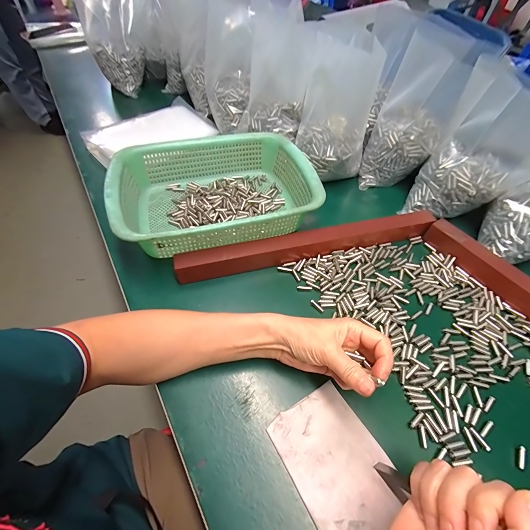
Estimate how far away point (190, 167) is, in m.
0.38
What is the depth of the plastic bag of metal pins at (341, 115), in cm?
45.9
